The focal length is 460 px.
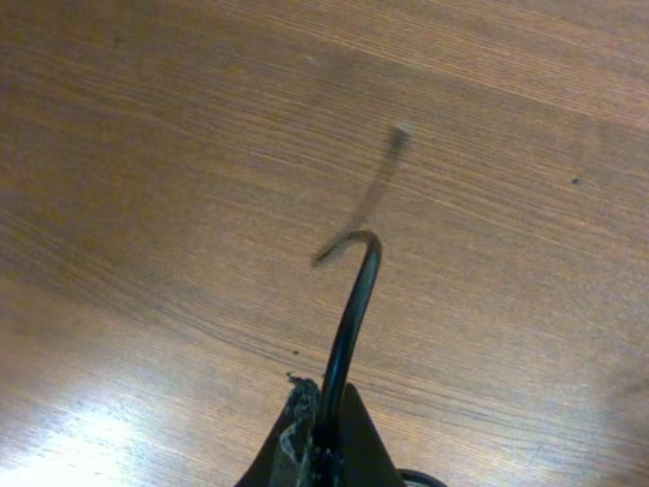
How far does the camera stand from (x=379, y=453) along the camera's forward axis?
0.066 meters

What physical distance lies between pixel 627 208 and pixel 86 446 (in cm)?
50.2

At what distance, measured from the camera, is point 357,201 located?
382 millimetres

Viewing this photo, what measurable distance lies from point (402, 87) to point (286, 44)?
4.11 inches

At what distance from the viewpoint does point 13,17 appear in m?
0.417

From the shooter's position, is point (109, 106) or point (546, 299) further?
point (109, 106)

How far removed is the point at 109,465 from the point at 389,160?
36.3cm

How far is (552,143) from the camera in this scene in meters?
0.362

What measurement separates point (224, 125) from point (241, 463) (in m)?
0.292

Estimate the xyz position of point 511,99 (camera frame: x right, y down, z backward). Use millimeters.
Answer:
(151, -116, -366)

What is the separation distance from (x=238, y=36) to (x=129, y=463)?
38.6 centimetres

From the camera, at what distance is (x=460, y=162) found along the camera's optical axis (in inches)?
14.62

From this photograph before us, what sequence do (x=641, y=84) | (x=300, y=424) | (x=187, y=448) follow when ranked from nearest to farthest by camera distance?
1. (x=300, y=424)
2. (x=641, y=84)
3. (x=187, y=448)

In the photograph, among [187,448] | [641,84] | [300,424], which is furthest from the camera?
[187,448]

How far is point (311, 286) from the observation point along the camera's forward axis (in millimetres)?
387

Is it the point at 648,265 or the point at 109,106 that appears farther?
the point at 109,106

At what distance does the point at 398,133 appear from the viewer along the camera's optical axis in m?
0.377

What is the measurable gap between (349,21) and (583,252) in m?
0.268

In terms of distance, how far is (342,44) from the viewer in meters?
0.382

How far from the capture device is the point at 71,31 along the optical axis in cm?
41.1

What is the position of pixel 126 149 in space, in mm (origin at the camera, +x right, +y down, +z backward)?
(-173, -82, -406)

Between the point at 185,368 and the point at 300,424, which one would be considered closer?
the point at 300,424

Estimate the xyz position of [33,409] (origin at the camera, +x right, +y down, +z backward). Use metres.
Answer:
(-0.264, 0.151, -0.419)
